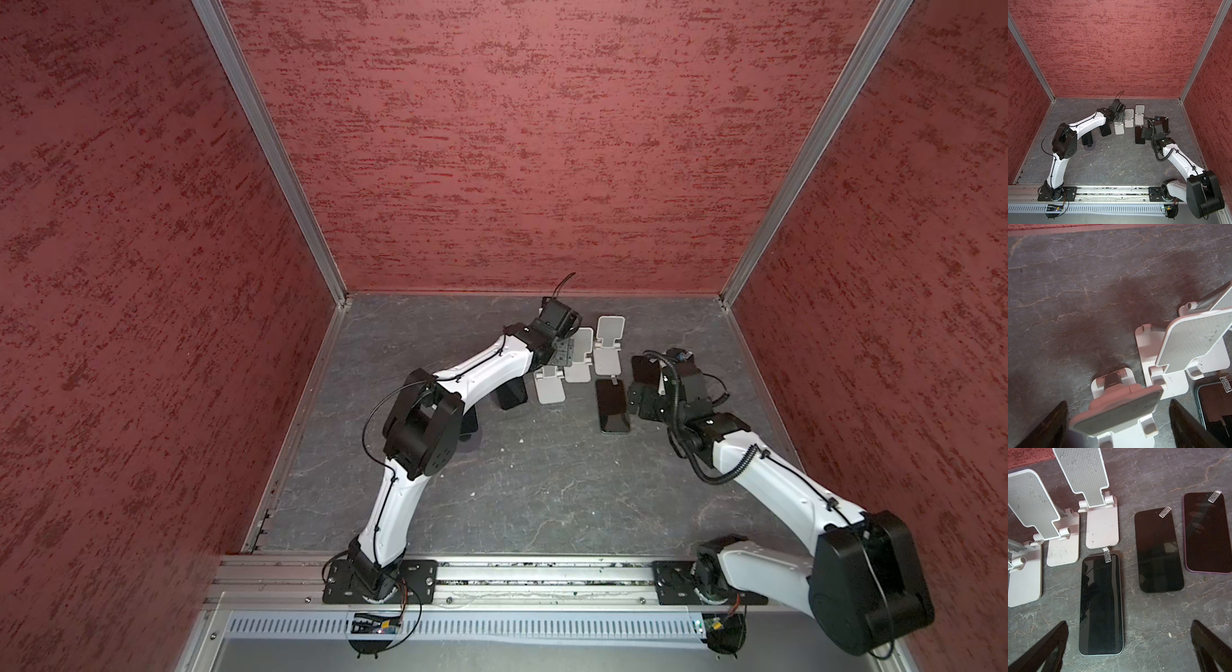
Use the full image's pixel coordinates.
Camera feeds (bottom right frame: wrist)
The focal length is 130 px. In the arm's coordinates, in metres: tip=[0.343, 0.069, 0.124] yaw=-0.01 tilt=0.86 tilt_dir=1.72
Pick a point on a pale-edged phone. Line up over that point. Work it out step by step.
Pale-edged phone: at (1101, 603)
Spot straight below the gripper: (1139, 619)
Gap right in the picture ≈ -0.059 m
Gap up in the picture ≈ 0.022 m
Picture right, in the arm's axes = (cos(yaw), sin(yaw)) = (cos(-0.01), sin(-0.01)) = (1.000, -0.010)
Picture up, in the arm's axes = (-sin(yaw), cos(yaw)) = (0.010, 1.000)
Move = gap right · picture right + gap up · picture up = -0.059 · (1.000, -0.010) + 0.022 · (0.010, 1.000) = (-0.059, 0.023) m
Goal = tip + move = (0.343, 0.069) + (-0.059, 0.023) = (0.284, 0.092) m
Distance to move = √((-0.059)² + 0.023²) = 0.063 m
Lined up already (within 0.02 m)? 0.063 ≥ 0.02, so no
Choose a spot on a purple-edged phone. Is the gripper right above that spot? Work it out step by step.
Purple-edged phone: at (1208, 533)
Spot straight below the gripper: (1139, 619)
Gap right in the picture ≈ 0.126 m
Gap up in the picture ≈ 0.124 m
Picture right, in the arm's axes = (cos(yaw), sin(yaw)) = (cos(-0.01), sin(-0.01)) = (1.000, -0.010)
Picture up, in the arm's axes = (-sin(yaw), cos(yaw)) = (0.010, 1.000)
Move = gap right · picture right + gap up · picture up = 0.126 · (1.000, -0.010) + 0.124 · (0.010, 1.000) = (0.127, 0.123) m
Goal = tip + move = (0.343, 0.069) + (0.127, 0.123) = (0.470, 0.192) m
Distance to move = √(0.127² + 0.123²) = 0.177 m
Lined up (within 0.02 m)? 0.177 ≥ 0.02, so no
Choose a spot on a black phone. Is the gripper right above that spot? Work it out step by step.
Black phone: at (1159, 550)
Spot straight below the gripper: (1139, 619)
Gap right in the picture ≈ 0.042 m
Gap up in the picture ≈ 0.101 m
Picture right, in the arm's axes = (cos(yaw), sin(yaw)) = (cos(-0.01), sin(-0.01)) = (1.000, -0.010)
Picture up, in the arm's axes = (-sin(yaw), cos(yaw)) = (0.010, 1.000)
Move = gap right · picture right + gap up · picture up = 0.042 · (1.000, -0.010) + 0.101 · (0.010, 1.000) = (0.043, 0.101) m
Goal = tip + move = (0.343, 0.069) + (0.043, 0.101) = (0.386, 0.170) m
Distance to move = √(0.043² + 0.101²) = 0.110 m
Lined up (within 0.02 m)? 0.110 ≥ 0.02, so no
